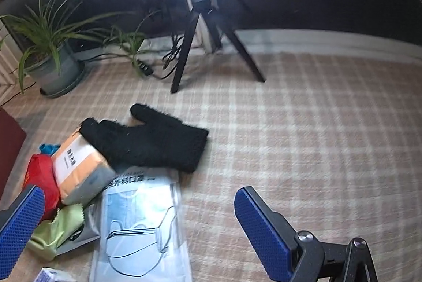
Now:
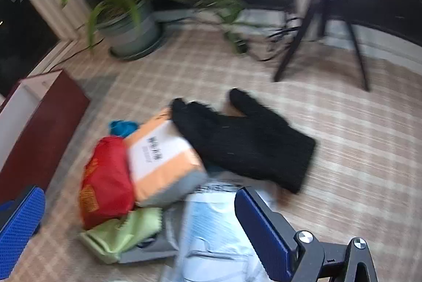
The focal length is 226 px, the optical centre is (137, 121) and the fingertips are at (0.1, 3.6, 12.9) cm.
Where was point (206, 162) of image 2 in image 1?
[115, 163]
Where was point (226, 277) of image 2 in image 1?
[141, 248]
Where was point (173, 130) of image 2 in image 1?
[83, 140]
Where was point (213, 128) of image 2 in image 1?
[118, 136]
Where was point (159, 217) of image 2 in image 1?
[81, 211]
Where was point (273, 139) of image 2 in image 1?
[166, 135]
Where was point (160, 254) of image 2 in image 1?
[86, 241]
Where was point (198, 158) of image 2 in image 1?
[102, 158]
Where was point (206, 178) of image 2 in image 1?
[114, 173]
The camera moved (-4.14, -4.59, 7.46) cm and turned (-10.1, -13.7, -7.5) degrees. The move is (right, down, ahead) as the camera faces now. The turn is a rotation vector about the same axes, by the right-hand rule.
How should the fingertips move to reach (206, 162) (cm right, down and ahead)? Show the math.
Match in image 1: (115, 163)
Lens distortion: too large to triangulate
Depth by eye ≈ 25.3 cm
Right of the camera ≈ 8.1 cm
Down from the camera ≈ 4.8 cm
Offset = (right, down, depth) - fingertips = (8.1, 4.8, 25.3) - (0.1, 3.6, 12.9) = (8.0, 1.2, 12.4) cm
Would the fingertips close on that exact spot? no
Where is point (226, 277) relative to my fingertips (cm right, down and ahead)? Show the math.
Match in image 1: (141, 248)
Lens distortion: too large to triangulate
Depth by eye ≈ 16.7 cm
Right of the camera ≈ 8.5 cm
Down from the camera ≈ 15.0 cm
Offset = (right, down, depth) - fingertips = (8.5, 15.0, 16.7) - (0.1, 3.6, 12.9) = (8.4, 11.4, 3.8) cm
Would the fingertips close on that exact spot? no
